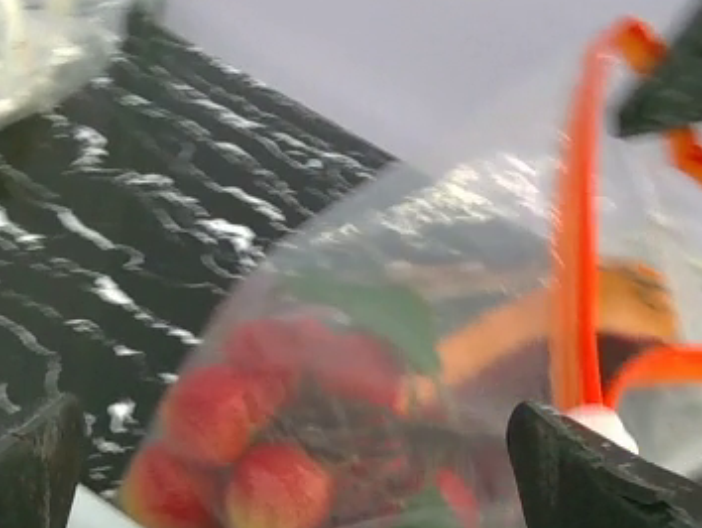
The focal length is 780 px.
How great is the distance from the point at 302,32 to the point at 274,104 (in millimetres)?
112

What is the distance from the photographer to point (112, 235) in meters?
0.53

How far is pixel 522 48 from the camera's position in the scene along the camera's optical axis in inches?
30.05

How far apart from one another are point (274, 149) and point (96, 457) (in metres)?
0.40

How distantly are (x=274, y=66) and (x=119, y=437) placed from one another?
0.57 m

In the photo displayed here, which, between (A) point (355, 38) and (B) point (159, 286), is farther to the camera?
(A) point (355, 38)

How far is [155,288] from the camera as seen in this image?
19.69 inches

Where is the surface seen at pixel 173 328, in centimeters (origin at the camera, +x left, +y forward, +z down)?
(11.1, 47.6, 4.0)

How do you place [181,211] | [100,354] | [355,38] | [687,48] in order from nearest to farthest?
[687,48] → [100,354] → [181,211] → [355,38]

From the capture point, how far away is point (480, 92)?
795 mm

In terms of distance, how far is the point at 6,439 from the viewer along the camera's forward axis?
111mm

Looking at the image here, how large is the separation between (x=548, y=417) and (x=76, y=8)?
2.094ft

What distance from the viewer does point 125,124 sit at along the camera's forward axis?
2.162ft

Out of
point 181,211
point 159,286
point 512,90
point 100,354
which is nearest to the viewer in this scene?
point 100,354

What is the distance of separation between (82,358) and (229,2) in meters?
0.57

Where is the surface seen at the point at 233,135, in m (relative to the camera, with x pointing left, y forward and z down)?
(0.108, 0.707, -0.115)

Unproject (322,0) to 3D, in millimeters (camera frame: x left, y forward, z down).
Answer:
(31, 834, -274)

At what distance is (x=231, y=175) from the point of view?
650mm

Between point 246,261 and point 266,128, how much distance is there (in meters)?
0.22

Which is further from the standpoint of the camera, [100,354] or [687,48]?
[100,354]

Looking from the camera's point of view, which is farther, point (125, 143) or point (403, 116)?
point (403, 116)

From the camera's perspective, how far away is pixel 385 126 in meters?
0.84

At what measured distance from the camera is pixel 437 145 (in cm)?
83.7
